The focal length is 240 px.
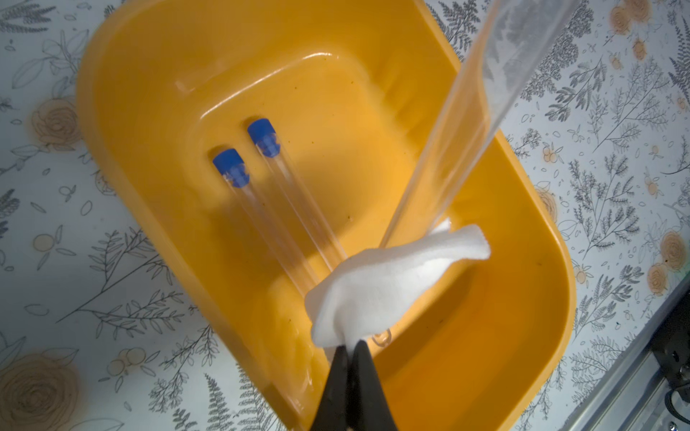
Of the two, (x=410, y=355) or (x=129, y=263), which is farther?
(x=410, y=355)

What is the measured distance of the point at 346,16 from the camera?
0.15 m

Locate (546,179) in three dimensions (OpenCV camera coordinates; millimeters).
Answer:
(183, -30, 224)

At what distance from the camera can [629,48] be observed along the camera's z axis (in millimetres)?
267

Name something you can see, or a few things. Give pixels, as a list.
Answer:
- white wiping cloth [381, 284]

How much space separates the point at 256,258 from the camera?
0.15m

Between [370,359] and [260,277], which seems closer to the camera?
[370,359]

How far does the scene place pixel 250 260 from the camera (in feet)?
0.49

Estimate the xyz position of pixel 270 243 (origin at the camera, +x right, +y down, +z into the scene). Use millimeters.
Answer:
(-50, 18, 156)

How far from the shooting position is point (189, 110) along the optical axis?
14.2cm

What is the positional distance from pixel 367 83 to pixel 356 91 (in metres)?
0.01

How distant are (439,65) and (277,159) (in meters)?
0.11

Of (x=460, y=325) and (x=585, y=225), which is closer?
(x=460, y=325)

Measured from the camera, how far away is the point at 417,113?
0.17 meters

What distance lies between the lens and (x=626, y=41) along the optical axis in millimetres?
267

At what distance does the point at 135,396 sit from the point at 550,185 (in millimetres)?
342

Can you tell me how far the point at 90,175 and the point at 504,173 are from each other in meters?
0.24

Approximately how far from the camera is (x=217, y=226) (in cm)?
14.2
